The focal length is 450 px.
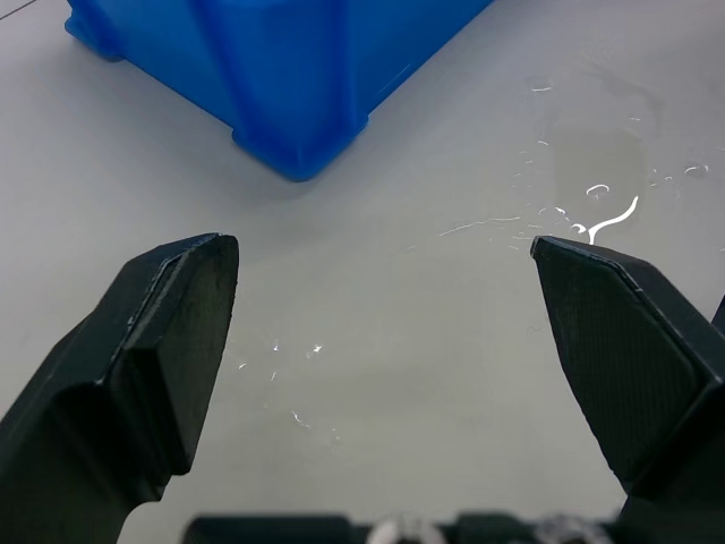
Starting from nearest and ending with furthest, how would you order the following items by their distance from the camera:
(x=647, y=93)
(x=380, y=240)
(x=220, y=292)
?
(x=220, y=292)
(x=380, y=240)
(x=647, y=93)

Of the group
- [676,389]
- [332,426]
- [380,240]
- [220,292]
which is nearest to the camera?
[676,389]

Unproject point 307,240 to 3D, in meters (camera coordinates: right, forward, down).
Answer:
(-0.022, 0.178, -0.012)

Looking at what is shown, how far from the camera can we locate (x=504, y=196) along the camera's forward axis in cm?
18.5

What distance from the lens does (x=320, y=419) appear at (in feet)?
0.433

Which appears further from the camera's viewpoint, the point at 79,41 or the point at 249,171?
the point at 79,41

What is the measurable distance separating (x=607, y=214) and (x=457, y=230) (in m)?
0.065

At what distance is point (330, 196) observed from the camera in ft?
0.627

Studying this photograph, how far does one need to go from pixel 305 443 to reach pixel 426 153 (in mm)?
133

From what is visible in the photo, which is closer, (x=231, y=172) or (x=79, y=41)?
(x=231, y=172)

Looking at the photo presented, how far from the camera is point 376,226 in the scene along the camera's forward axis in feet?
0.589

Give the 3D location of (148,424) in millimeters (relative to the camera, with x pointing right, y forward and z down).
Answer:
(-30, 61, 21)

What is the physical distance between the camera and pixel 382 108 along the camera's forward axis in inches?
8.58

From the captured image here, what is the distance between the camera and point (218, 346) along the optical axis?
0.085 m

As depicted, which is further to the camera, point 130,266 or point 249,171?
point 249,171

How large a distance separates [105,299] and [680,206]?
205mm

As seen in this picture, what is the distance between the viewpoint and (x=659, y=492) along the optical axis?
2.49 inches

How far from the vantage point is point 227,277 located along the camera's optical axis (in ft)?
0.303

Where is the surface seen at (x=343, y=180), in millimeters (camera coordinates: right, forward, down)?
(-8, 196, -40)

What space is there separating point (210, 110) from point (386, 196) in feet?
0.334

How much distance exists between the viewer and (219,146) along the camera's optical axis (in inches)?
8.27

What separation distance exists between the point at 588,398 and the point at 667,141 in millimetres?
176

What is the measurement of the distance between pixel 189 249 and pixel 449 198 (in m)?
0.130
